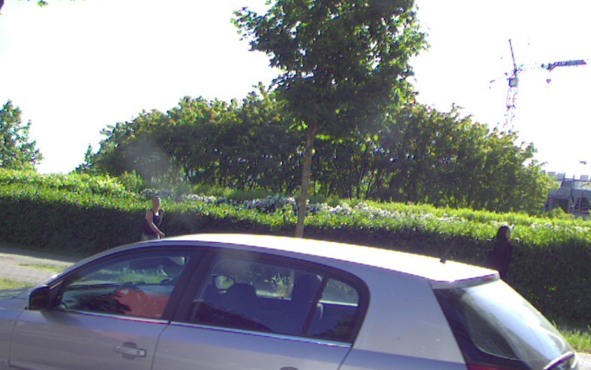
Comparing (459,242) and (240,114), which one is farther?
(240,114)

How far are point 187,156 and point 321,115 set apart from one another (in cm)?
2329

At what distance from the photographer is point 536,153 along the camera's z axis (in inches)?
1260

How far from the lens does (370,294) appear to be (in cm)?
328

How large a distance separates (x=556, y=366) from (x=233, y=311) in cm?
169

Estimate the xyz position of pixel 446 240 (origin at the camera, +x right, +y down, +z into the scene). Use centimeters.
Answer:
(305, 108, 1379)

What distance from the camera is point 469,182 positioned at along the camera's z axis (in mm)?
31079

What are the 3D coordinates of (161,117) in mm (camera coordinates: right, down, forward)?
(-6364, -2997, 33534)

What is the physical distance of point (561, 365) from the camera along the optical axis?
10.3 ft

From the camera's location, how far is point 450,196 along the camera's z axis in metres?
33.4

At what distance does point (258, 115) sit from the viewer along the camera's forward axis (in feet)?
105

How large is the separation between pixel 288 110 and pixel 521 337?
25.9ft

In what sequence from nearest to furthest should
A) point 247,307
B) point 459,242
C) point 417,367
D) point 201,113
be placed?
point 417,367
point 247,307
point 459,242
point 201,113

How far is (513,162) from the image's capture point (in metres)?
32.2

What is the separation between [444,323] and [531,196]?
2974 cm

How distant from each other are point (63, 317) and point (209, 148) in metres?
27.9

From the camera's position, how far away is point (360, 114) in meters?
11.3

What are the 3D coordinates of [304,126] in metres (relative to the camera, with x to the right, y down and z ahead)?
(0.15, -0.89, 11.35)

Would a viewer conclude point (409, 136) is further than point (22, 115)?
No

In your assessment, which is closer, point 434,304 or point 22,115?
point 434,304

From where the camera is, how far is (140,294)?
4229 mm

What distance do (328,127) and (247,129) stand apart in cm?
2031

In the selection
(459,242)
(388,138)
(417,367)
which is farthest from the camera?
(388,138)
